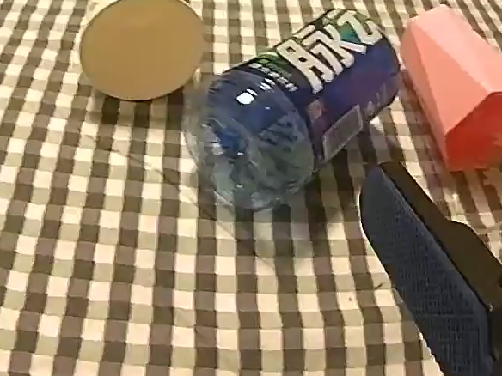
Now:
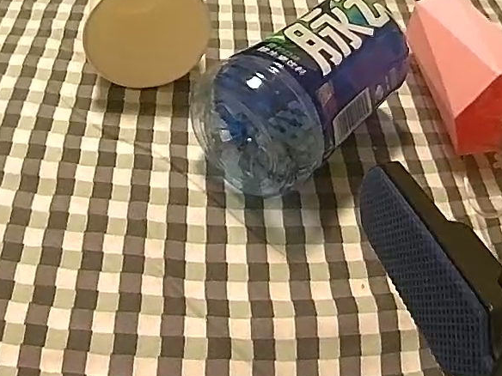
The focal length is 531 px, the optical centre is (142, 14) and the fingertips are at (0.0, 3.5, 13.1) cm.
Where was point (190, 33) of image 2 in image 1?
[184, 48]
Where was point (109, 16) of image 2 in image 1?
[105, 29]
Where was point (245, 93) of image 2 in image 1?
[236, 108]
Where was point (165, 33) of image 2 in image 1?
[160, 47]
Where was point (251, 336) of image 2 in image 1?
[238, 346]
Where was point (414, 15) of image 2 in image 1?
[408, 32]
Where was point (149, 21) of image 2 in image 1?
[144, 34]
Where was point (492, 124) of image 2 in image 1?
[483, 141]
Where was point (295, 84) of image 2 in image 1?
[286, 100]
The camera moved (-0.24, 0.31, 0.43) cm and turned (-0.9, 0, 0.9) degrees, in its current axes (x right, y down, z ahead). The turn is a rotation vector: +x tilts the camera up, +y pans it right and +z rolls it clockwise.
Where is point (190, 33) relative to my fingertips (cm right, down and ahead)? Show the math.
In image 1: (184, 48)
Lens distortion: small
Without the rotation = (184, 48) rotated by (0.9, 0, -0.9) degrees = (184, 39)
Parallax in x = 184 − 190 = -6 px, too small to triangulate
Depth ≈ 29.8 cm
Right of the camera = (x − centre x) × depth / focal length = (190 − 142) × 29.8 / 531 = 2.7 cm
Down from the camera = (y − centre y) × depth / focal length = (33 − 14) × 29.8 / 531 = 1.1 cm
From the fingertips = (right, down, depth) − fingertips = (2.7, 1.1, 29.8) − (0.0, 3.5, 13.1) = (2.7, -2.4, 16.7) cm
Between the fingers? no
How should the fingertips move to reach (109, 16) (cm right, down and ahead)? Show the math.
In image 1: (105, 29)
Lens distortion: small
Without the rotation = (105, 29) rotated by (0.9, 0, -0.9) degrees = (105, 21)
Parallax in y = 21 − 16 = 5 px, too small to triangulate
Depth ≈ 28.7 cm
Right of the camera = (x − centre x) × depth / focal length = (109 − 142) × 28.7 / 531 = -1.8 cm
Down from the camera = (y − centre y) × depth / focal length = (16 − 14) × 28.7 / 531 = 0.1 cm
From the fingertips = (right, down, depth) − fingertips = (-1.8, 0.1, 28.7) − (0.0, 3.5, 13.1) = (-1.8, -3.4, 15.6) cm
Between the fingers? no
